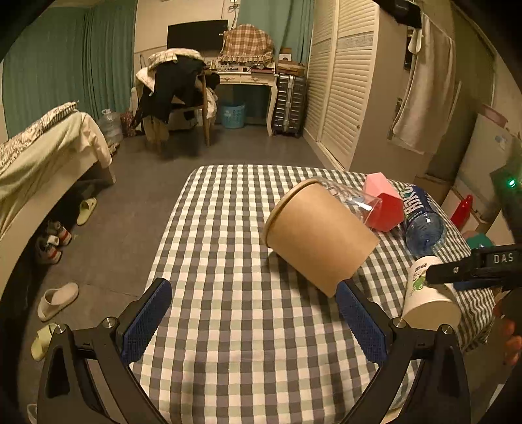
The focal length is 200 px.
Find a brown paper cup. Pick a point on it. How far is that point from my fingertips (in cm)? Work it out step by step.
Where the fingertips would meet: pixel (253, 275), depth ≈ 13.1 cm
Brown paper cup: pixel (310, 228), depth ≈ 16.2 cm
Forward = object depth − fingertip depth = 16.2 − 13.1 = 3.1 cm
Right of the fingertips ≈ 4.8 cm
Down from the fingertips ≈ -3.0 cm
Distance = √(forward² + right² + down²) = √(3.1² + 4.8² + (-3.0)²) = 6.5 cm
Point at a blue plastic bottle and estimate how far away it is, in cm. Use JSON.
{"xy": [423, 222], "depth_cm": 20.5}
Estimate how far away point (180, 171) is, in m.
1.381
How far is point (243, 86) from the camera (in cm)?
198.8
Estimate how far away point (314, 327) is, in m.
0.162
